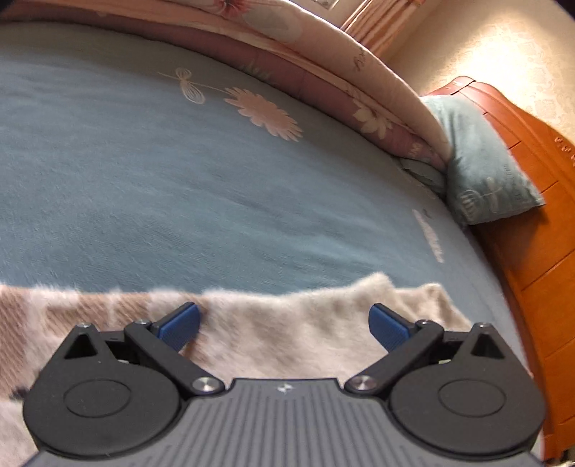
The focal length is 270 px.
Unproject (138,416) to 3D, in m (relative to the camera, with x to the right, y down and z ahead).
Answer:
(-0.032, 0.038, 0.043)

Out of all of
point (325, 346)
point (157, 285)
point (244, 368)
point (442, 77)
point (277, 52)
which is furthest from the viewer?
point (442, 77)

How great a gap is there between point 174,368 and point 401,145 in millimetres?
833

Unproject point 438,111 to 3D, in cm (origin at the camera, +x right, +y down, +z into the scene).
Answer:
(61.9, -52.8, 85.2)

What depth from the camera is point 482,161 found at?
710 millimetres

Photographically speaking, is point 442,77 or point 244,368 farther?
point 442,77

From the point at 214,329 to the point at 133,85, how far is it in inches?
12.60

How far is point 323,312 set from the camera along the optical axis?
206 mm

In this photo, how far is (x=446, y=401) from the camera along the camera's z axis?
0.046m

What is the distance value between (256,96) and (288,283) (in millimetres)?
380

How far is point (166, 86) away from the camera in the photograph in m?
0.299

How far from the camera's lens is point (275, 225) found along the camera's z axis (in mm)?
252

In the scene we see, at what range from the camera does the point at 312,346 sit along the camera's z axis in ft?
0.591

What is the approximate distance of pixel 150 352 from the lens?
0.231ft

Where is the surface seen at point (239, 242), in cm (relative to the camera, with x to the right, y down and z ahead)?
(-3.6, 0.0, 21.5)

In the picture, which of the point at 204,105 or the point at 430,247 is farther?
the point at 430,247

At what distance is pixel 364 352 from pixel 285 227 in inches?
5.34

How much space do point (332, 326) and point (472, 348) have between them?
0.144m

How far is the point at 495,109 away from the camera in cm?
88.2

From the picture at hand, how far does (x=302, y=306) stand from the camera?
198mm

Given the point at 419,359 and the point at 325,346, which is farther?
the point at 325,346

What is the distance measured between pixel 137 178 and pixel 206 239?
0.079 m

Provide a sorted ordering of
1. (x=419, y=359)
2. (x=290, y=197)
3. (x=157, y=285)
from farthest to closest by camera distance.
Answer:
(x=290, y=197), (x=157, y=285), (x=419, y=359)
